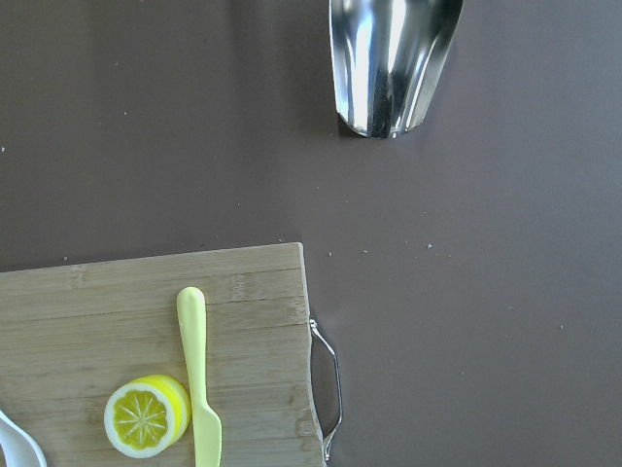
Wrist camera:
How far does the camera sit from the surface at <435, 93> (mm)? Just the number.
363
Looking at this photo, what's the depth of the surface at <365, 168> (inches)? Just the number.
14.5
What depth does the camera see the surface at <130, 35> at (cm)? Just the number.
38.0
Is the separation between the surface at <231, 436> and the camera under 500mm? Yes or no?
Yes.
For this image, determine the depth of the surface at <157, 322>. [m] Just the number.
0.365
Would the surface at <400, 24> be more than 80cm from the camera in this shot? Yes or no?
No.
